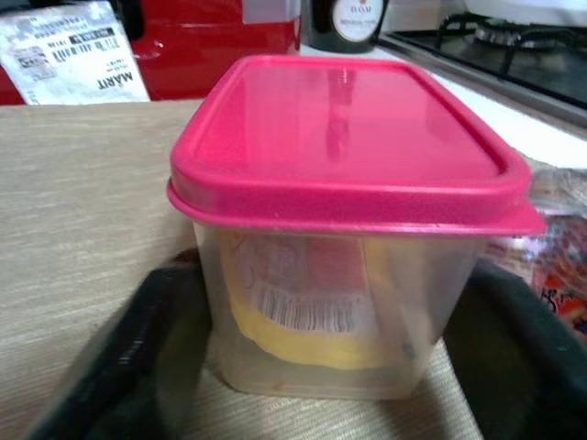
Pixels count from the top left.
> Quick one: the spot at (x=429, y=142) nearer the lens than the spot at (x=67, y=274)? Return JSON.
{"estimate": true}
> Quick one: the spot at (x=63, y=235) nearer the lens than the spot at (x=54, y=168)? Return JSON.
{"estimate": true}
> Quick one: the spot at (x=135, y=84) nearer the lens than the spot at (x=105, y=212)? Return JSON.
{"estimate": false}
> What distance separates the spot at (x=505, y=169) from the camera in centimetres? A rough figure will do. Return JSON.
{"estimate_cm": 6}
